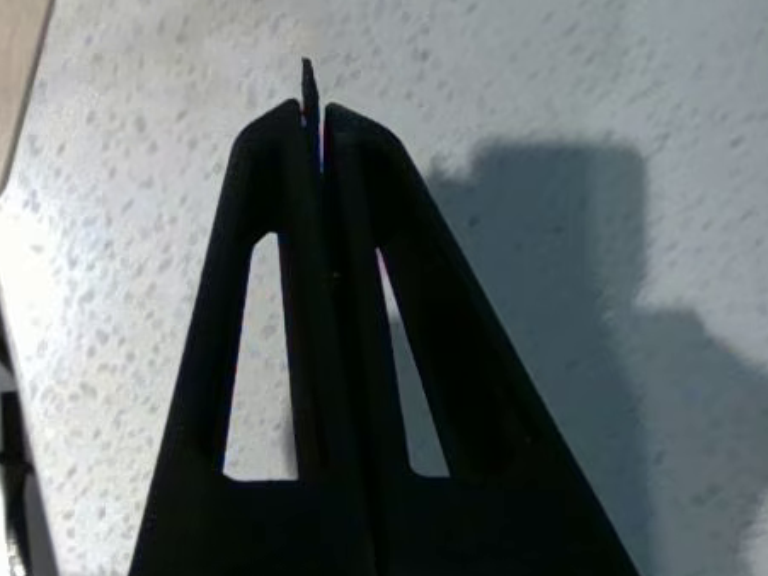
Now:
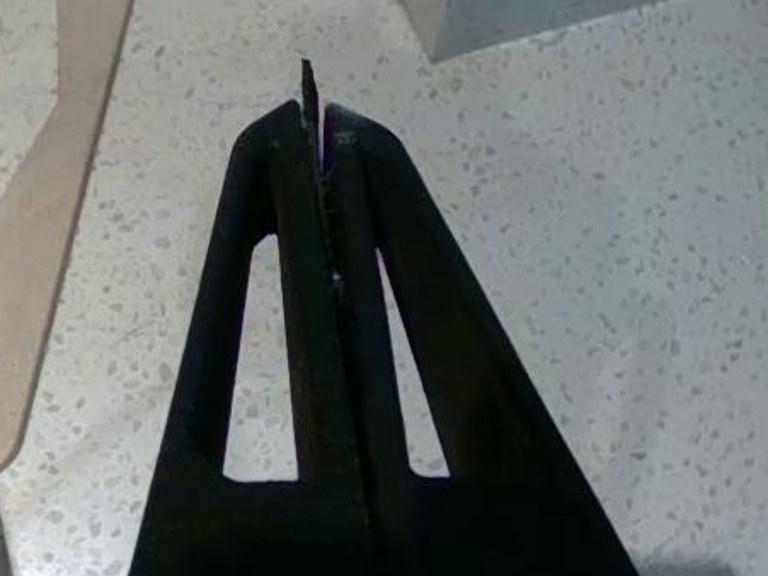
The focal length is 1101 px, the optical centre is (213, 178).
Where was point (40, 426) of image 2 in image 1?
[24, 168]
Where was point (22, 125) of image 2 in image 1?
out of view
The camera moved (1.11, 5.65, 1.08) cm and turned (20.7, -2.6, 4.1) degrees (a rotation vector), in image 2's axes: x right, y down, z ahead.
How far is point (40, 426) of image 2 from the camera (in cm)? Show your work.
In image 1: (24, 168)
Lens distortion: small
Corrected for the turn = (24, 168) rotated by (-20.7, 2.6, -4.1) degrees = (79, 594)
Parallax in y = 594 - 426 = 168 px
Pixels from centre = 594 - 178 = 416 px
Depth = (focal length * move down - pixels from centre * move ahead) / parallax = (1101 * 5.65 - 416 * 1.08) / 168 = (6220.65 - 449.28) / 168 = 5771.37 / 168 = 34.4 cm
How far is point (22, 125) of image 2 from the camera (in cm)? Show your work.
In image 1: out of view, so can't triangulate
Estimated depth ≈ 39.4 cm
